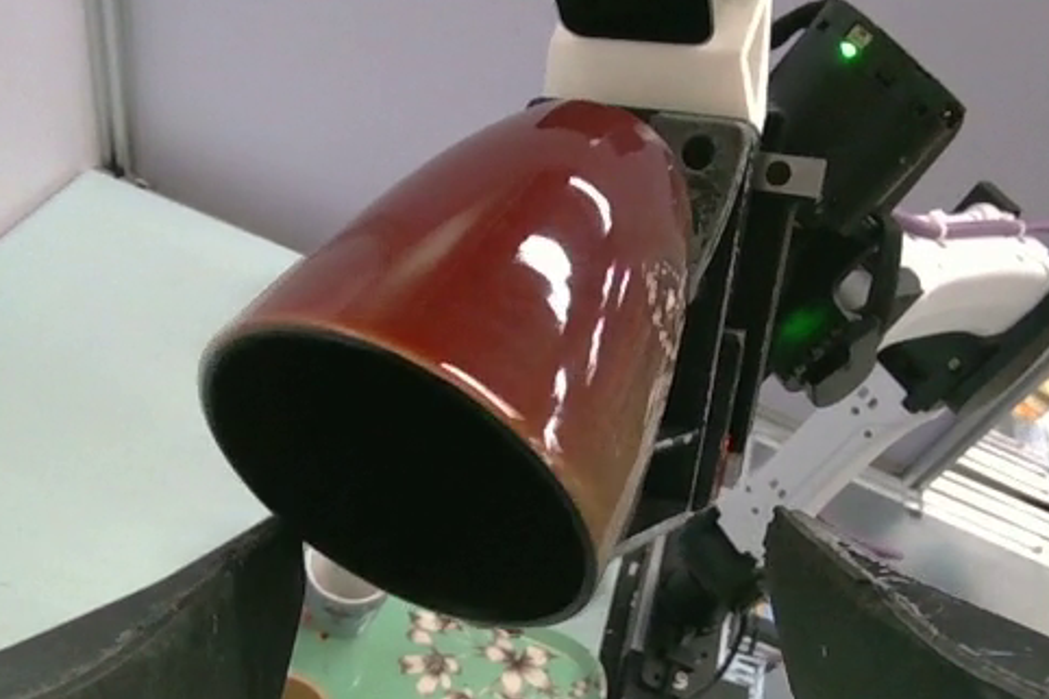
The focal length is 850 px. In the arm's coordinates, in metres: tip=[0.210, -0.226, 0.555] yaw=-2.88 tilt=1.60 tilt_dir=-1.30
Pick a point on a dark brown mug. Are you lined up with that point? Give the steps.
Dark brown mug: at (399, 447)
Going straight down, the gripper lands at: (534, 527)
Error right in the picture ≈ -0.025 m
Error up in the picture ≈ 0.016 m
Picture right, in the arm's axes = (cos(yaw), sin(yaw)) = (cos(-2.88), sin(-2.88)) = (-0.966, -0.259)
Picture up, in the arm's axes = (-sin(yaw), cos(yaw)) = (0.259, -0.966)
Move = error right * picture right + error up * picture up = -0.025 * (-0.966, -0.259) + 0.016 * (0.259, -0.966) = (0.028, -0.009) m
New position = tip + move = (0.210, -0.226) + (0.028, -0.009) = (0.238, -0.235) m
Length of the move = sqrt(0.028^2 + (-0.009)^2) = 0.029 m
Lined up (within 0.02 m)? 0.029 >= 0.02, so no
